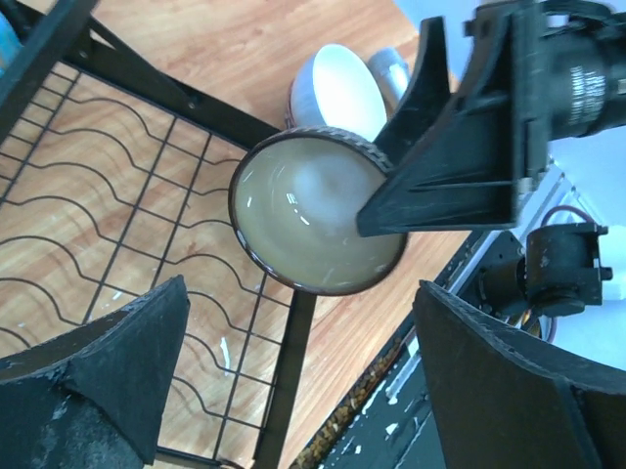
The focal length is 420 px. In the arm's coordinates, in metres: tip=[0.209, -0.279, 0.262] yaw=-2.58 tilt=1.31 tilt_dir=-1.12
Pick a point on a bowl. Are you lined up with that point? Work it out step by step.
Bowl: at (310, 175)
Spot straight below the gripper: (186, 362)
Error right in the image ≈ 0.033 m
Error up in the image ≈ 0.089 m
Image right, in the arm's axes = (cos(yaw), sin(yaw)) = (cos(-2.58), sin(-2.58)) = (-0.846, -0.533)
Image up, in the arm's axes = (-sin(yaw), cos(yaw)) = (0.533, -0.846)
Move = error right × image right + error up × image up = 0.033 × (-0.846, -0.533) + 0.089 × (0.533, -0.846) = (0.020, -0.093) m
New position = tip + move = (0.209, -0.279) + (0.020, -0.093) = (0.229, -0.372) m
Length of the move = √(0.020² + (-0.093)²) = 0.095 m
Lined up (within 0.02 m)? 0.095 ≥ 0.02, so no
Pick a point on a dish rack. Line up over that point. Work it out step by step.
Dish rack: at (65, 210)
Spot straight below the gripper: (186, 362)
Error right in the image ≈ -0.114 m
Error up in the image ≈ 0.114 m
Image right, in the arm's axes = (cos(yaw), sin(yaw)) = (cos(-2.58), sin(-2.58)) = (-0.846, -0.533)
Image up, in the arm's axes = (-sin(yaw), cos(yaw)) = (0.533, -0.846)
Move = error right × image right + error up × image up = -0.114 × (-0.846, -0.533) + 0.114 × (0.533, -0.846) = (0.157, -0.036) m
New position = tip + move = (0.209, -0.279) + (0.157, -0.036) = (0.366, -0.315) m
Length of the move = √(0.157² + (-0.036)²) = 0.161 m
Lined up before the move (within 0.02 m)? 0.161 ≥ 0.02, so no
